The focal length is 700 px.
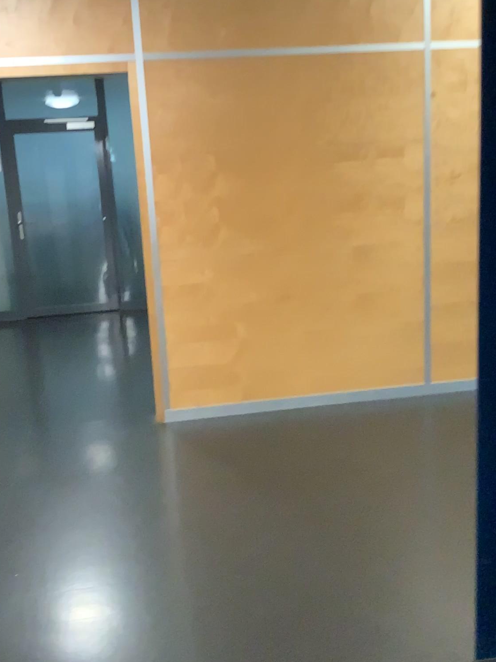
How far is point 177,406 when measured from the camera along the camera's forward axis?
4.22 meters

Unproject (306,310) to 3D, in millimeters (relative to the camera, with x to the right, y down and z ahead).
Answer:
(351, -125, 4215)

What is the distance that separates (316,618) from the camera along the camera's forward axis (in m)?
2.33

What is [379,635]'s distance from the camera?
223 centimetres

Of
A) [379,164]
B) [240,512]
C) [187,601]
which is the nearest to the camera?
[187,601]

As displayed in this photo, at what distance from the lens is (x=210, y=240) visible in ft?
13.2

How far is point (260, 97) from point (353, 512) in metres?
2.28

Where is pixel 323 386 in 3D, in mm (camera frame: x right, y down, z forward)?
(462, 340, 4345)

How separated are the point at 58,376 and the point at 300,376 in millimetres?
1746

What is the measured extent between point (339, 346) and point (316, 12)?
1.93m

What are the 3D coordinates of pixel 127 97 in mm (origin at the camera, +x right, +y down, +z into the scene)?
(-658, -1276, 3781)

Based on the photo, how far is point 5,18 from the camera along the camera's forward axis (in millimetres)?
3570

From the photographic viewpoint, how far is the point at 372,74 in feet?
13.1

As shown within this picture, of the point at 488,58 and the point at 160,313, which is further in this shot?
the point at 160,313

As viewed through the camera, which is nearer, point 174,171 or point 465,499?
point 465,499

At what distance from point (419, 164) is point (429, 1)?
903 millimetres

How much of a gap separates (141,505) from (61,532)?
38 centimetres

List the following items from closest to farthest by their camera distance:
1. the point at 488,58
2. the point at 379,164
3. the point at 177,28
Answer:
the point at 488,58 → the point at 177,28 → the point at 379,164

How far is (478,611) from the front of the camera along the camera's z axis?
2082 millimetres

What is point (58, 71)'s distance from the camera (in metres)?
3.63

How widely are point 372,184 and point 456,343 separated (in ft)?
3.70

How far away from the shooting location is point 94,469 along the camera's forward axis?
353 centimetres

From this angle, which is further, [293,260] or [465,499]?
[293,260]
